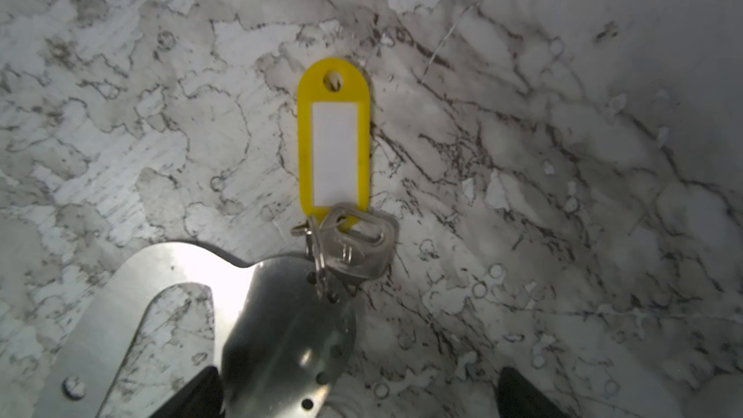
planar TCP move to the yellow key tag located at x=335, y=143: 0.7 cm left, 6.3 cm up
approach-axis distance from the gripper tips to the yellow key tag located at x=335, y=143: 3.3 cm
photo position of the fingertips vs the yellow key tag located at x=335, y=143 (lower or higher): lower
